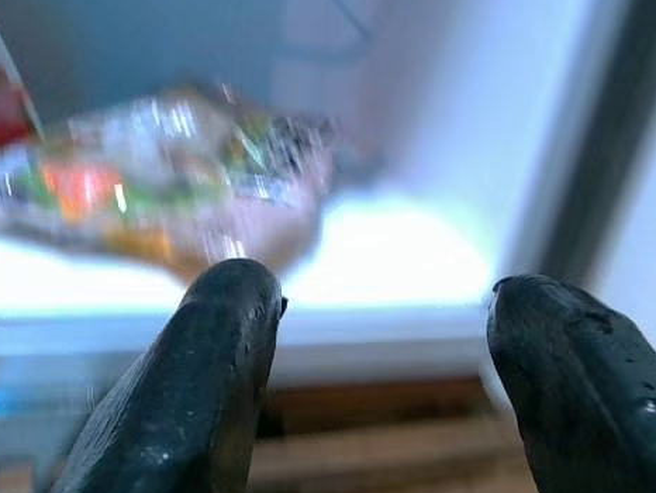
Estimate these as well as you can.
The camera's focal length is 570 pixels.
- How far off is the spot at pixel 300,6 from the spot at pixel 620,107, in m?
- approximately 0.227 m
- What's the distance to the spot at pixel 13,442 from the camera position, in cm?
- approximately 18.3 cm
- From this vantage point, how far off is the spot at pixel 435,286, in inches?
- approximately 9.6 in
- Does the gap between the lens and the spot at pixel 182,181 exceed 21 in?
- no
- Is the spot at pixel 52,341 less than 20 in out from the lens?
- yes
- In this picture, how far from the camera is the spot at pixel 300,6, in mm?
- approximately 345 mm
